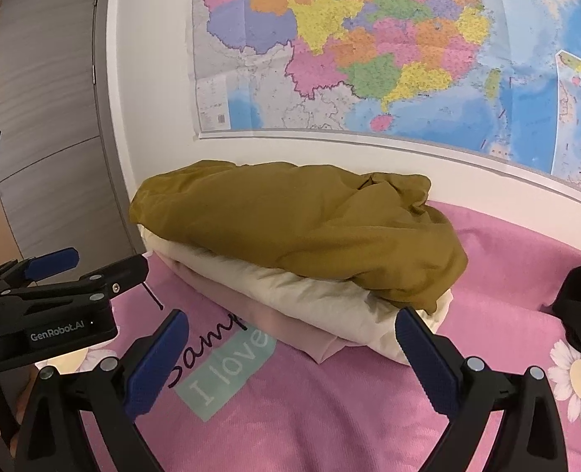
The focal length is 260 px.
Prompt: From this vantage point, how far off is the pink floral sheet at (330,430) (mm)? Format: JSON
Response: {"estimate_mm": 156}

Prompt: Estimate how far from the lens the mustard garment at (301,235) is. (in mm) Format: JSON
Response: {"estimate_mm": 215}

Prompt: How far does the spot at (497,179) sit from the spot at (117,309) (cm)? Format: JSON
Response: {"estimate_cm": 55.5}

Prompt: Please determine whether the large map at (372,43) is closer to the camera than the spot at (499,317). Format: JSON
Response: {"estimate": false}

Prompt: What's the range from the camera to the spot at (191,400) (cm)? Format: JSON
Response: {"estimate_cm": 18.1}

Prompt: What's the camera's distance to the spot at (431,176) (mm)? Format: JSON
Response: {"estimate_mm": 335}

